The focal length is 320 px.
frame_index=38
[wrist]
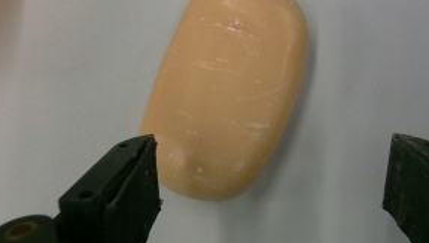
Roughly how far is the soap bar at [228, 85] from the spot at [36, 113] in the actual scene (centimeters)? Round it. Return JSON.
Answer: {"result_cm": 11}
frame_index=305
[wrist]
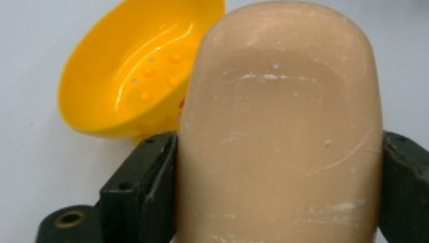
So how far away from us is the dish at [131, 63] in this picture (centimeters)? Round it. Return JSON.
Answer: {"result_cm": 23}
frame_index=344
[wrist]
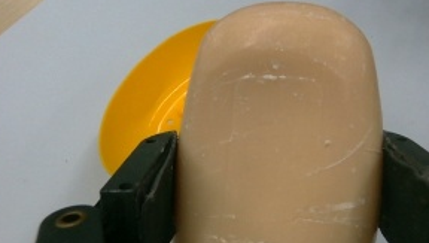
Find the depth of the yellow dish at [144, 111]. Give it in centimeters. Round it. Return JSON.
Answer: {"result_cm": 21}
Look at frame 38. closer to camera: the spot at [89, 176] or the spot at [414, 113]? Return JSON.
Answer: {"result": "spot at [89, 176]"}
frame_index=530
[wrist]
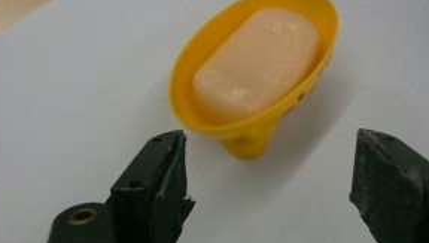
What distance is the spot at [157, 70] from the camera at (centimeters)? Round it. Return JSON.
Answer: {"result_cm": 27}
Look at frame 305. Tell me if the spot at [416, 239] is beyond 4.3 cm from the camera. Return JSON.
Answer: {"result": true}
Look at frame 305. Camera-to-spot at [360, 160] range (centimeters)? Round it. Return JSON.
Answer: {"result_cm": 8}
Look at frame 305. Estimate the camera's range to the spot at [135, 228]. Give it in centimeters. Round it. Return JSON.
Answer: {"result_cm": 7}
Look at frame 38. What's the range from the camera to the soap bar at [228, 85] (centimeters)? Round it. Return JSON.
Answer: {"result_cm": 13}
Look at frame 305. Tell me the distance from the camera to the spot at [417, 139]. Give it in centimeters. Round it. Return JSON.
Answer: {"result_cm": 21}
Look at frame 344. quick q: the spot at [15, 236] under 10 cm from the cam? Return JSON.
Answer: {"result": false}
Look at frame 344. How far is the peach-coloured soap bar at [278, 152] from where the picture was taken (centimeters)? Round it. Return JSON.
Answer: {"result_cm": 8}
